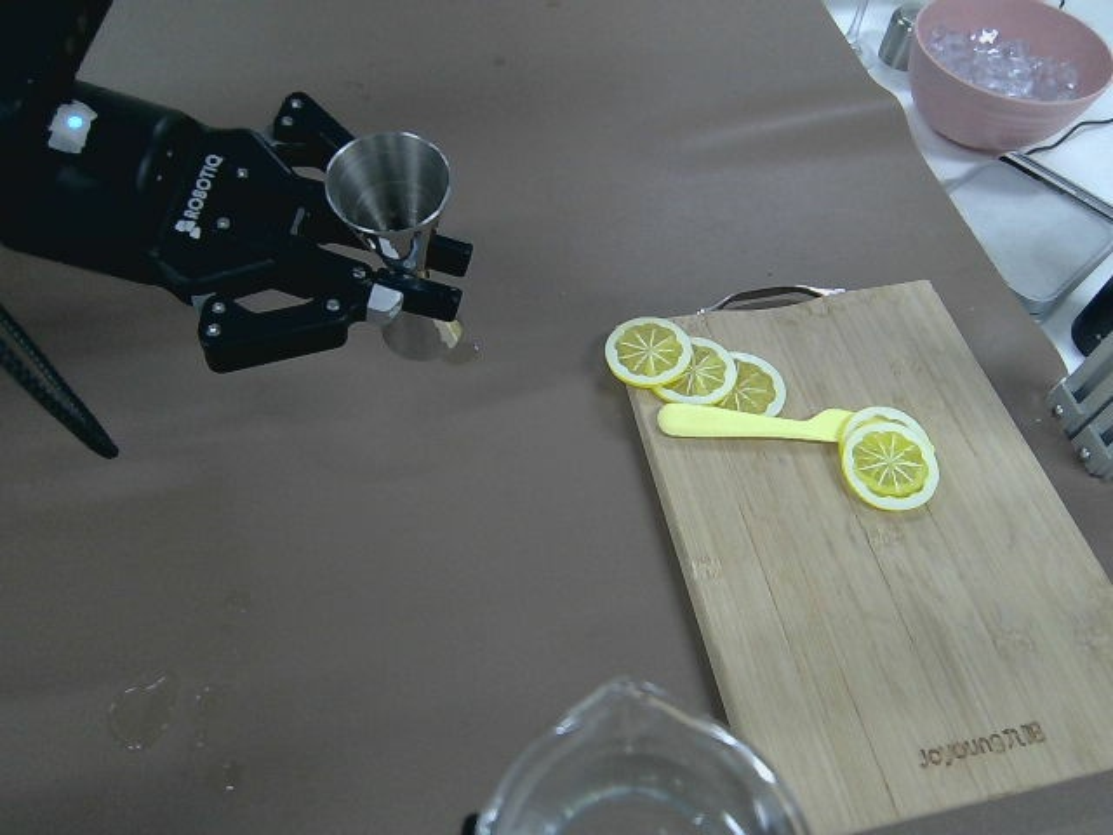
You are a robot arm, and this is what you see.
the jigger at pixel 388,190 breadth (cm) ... 4.7
